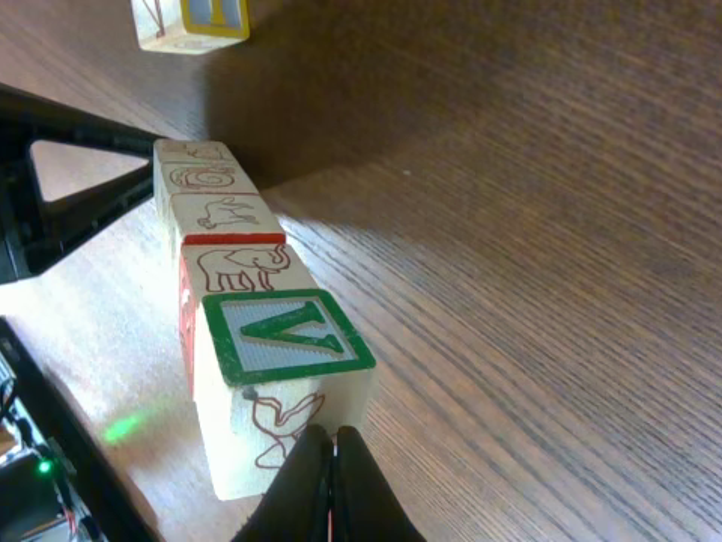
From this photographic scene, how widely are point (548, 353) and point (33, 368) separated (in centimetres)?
52.1

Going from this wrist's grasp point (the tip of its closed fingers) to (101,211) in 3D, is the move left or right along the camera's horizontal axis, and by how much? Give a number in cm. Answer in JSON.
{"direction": "left", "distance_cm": 9.9}

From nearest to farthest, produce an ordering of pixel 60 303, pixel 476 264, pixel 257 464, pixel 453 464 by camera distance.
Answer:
pixel 257 464 → pixel 476 264 → pixel 453 464 → pixel 60 303

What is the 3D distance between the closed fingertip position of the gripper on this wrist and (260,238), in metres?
0.063

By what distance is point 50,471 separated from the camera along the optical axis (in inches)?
16.26

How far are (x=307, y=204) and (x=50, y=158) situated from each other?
24.6 centimetres

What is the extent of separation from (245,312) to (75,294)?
32.3 centimetres

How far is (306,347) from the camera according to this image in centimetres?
9.7

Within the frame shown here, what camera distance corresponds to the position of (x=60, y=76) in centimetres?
28.5

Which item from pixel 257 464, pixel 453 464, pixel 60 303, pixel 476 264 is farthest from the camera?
pixel 60 303

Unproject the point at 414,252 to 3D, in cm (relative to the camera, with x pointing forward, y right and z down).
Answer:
(16.5, 1.7, -0.6)

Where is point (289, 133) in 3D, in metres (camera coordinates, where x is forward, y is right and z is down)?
(0.185, -0.027, -0.053)

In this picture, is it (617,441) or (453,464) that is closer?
(617,441)

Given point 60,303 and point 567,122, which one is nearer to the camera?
point 567,122

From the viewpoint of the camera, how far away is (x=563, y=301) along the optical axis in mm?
140

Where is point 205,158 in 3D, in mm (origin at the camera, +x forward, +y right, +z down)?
(180, -59, -42)

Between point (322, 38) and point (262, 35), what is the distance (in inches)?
1.17

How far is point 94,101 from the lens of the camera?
0.879ft

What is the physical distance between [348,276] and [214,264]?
75 millimetres

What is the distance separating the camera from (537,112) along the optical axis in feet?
0.428

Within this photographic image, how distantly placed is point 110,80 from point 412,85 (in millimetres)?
187

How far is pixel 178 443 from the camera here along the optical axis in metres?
0.317

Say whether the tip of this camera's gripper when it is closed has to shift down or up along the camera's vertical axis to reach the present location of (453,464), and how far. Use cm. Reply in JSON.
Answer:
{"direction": "down", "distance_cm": 3.5}

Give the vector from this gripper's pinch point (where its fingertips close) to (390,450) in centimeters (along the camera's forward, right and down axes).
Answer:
(10.2, 1.8, 3.7)

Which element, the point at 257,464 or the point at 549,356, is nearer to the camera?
the point at 257,464

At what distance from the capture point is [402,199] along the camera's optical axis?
0.162 metres

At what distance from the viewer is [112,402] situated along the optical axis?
372mm
